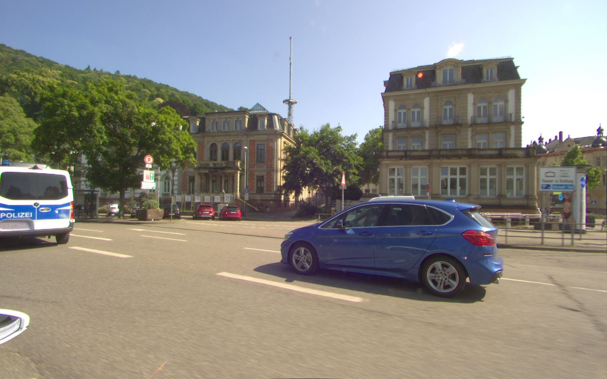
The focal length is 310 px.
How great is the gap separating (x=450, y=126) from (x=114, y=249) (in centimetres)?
3700

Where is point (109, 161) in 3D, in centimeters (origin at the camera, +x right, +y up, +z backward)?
(-1474, 245, -2349)

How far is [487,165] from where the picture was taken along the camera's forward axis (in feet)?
102

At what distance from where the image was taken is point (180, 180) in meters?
45.0

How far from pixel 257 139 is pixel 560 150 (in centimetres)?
7438

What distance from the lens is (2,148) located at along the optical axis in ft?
178

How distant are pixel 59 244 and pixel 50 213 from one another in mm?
1187

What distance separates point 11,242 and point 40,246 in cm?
175

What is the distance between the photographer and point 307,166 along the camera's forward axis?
32.6 m

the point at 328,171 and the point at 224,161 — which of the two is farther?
the point at 224,161

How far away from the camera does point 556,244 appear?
43.2 feet

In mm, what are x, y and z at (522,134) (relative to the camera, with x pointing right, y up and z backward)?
(24640, 6644, -34920)

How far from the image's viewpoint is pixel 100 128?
21.1 metres

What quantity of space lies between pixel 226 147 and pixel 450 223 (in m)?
40.8

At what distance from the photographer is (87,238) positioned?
1157 centimetres

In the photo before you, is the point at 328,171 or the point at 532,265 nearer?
the point at 532,265

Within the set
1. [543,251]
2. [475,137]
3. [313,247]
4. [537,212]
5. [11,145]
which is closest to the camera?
[313,247]

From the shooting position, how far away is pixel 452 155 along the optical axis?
31306 millimetres

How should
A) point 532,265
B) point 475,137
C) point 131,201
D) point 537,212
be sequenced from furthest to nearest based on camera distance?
point 131,201
point 475,137
point 537,212
point 532,265

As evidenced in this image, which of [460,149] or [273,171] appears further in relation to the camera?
[273,171]

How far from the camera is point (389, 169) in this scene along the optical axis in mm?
38435

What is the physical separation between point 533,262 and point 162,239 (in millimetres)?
12869

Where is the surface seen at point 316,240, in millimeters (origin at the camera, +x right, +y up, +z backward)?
(252, -867, -6186)
